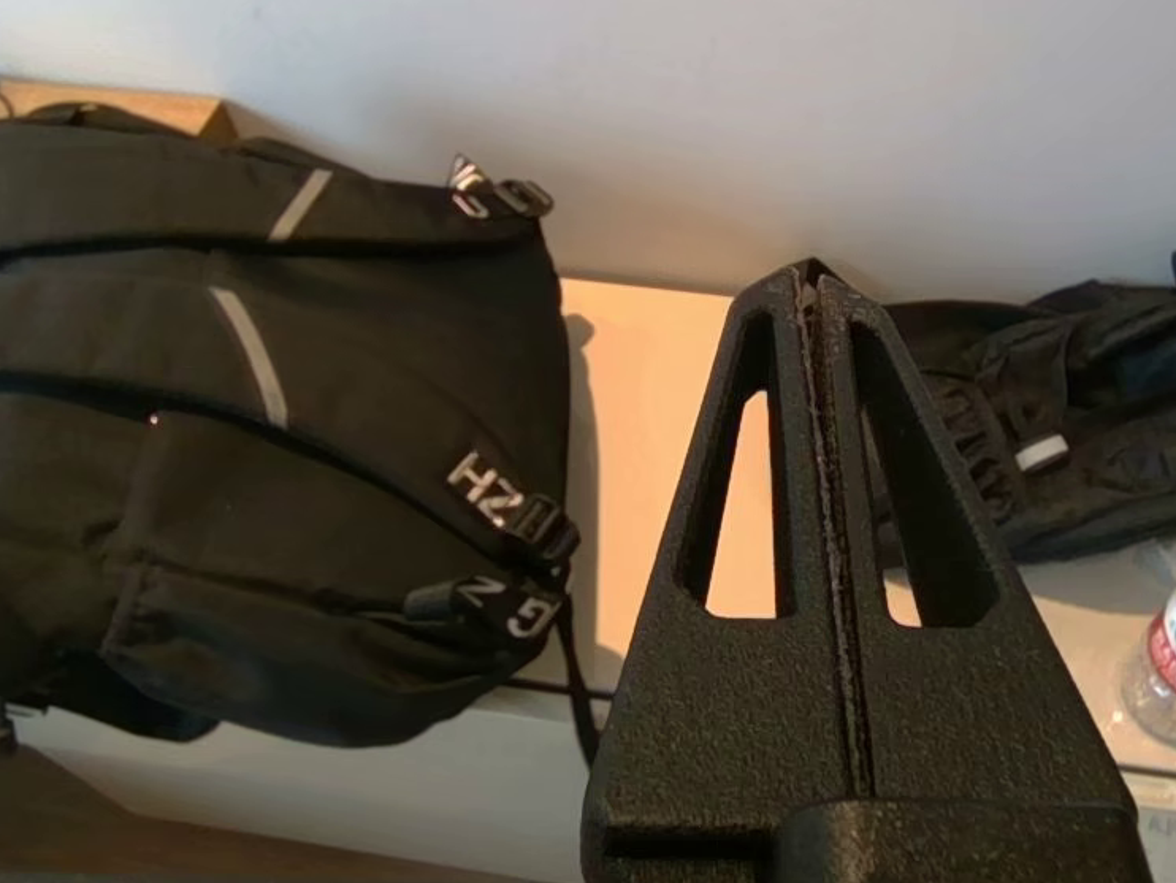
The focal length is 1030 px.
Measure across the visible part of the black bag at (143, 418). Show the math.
True size ≈ 32.5 cm
Opposite edges: (124, 728), (162, 128)
Apparent size = √((162 − 124)² + (728 − 128)²) = 601 px
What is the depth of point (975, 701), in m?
0.076
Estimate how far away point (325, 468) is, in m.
0.493
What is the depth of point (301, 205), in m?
0.570
